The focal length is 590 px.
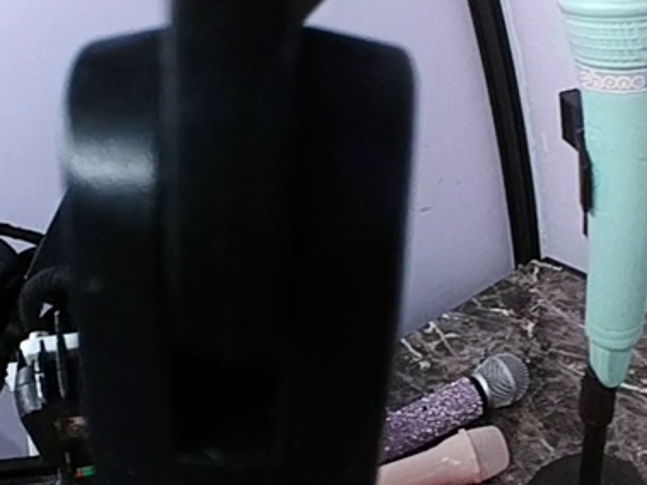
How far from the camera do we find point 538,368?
567 millimetres

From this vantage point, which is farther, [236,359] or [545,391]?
[545,391]

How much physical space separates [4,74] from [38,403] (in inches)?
17.39

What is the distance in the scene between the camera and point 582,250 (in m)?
0.72

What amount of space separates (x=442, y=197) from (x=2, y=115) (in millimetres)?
511

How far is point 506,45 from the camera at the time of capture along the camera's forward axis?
68.0 cm

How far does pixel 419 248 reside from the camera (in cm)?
72.6

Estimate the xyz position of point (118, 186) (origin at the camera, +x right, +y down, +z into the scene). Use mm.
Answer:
(-16, -5, 44)

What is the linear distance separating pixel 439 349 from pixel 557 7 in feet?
1.33

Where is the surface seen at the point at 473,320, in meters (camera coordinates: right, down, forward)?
(0.178, 0.089, 0.671)

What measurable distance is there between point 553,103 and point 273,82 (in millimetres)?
700

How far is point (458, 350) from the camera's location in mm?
628

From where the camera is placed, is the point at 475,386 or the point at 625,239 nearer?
the point at 625,239

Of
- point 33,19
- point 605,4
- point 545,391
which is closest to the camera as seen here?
point 605,4

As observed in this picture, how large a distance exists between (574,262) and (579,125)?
20.79 inches

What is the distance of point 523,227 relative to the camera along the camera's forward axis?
2.553ft

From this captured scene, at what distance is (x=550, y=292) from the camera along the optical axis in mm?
680

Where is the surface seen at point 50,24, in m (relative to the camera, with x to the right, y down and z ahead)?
(-0.240, -0.203, 0.466)

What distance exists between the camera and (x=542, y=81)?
2.174 feet

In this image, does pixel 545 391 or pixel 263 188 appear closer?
pixel 263 188

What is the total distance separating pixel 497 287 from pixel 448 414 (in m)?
0.26

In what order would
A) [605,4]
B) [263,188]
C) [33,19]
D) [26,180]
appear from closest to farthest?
[263,188] < [605,4] < [33,19] < [26,180]

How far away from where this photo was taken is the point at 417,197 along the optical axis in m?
0.70
